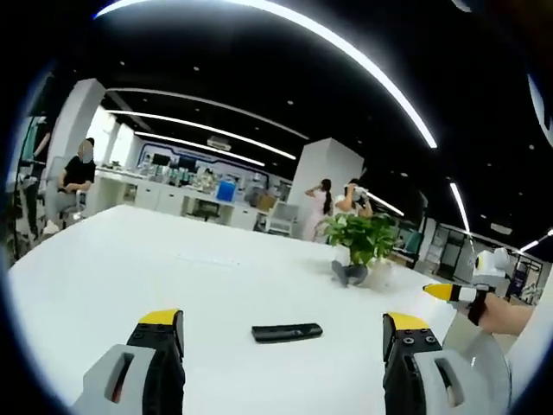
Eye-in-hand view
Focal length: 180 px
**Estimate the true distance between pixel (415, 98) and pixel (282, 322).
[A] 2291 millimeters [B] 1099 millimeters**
[A] 2291 millimeters

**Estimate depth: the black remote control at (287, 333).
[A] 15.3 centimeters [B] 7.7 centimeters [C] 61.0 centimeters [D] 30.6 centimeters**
[D] 30.6 centimeters

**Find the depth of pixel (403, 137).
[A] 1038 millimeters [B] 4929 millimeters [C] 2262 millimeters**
[C] 2262 millimeters

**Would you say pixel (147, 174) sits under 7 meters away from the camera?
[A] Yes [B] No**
[A] Yes

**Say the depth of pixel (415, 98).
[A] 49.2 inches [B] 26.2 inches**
[A] 49.2 inches

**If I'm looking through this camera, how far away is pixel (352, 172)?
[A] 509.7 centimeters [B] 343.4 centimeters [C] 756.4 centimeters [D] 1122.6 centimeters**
[B] 343.4 centimeters

